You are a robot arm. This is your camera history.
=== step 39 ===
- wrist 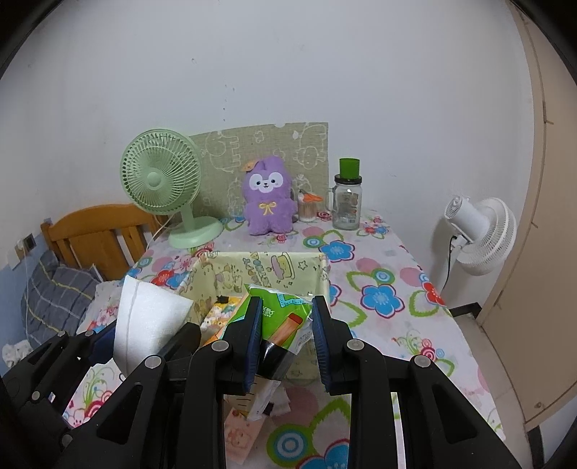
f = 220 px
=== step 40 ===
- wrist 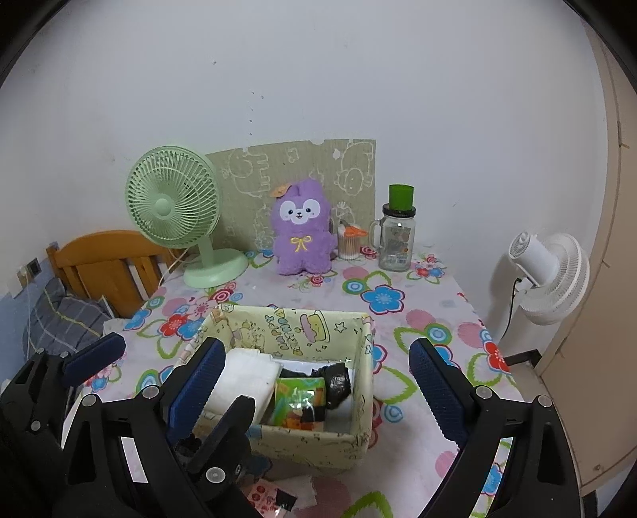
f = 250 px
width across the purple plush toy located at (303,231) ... 5.3 inches
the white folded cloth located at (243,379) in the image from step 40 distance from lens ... 9.4 inches
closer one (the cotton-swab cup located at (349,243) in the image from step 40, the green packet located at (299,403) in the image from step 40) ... the green packet
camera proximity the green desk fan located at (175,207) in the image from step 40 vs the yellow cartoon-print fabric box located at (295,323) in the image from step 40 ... the yellow cartoon-print fabric box
